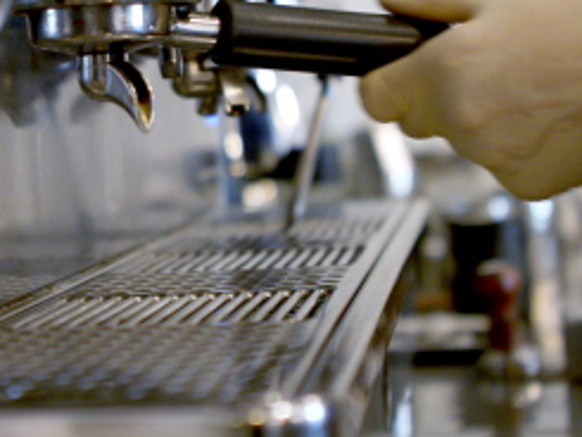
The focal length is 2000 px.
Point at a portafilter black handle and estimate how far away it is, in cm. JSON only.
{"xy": [314, 39], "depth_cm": 98.4}
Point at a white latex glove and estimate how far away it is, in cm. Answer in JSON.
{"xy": [547, 77], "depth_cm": 112.3}
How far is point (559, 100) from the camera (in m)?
1.130
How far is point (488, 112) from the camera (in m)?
1.127
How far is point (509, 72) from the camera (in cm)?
111.4
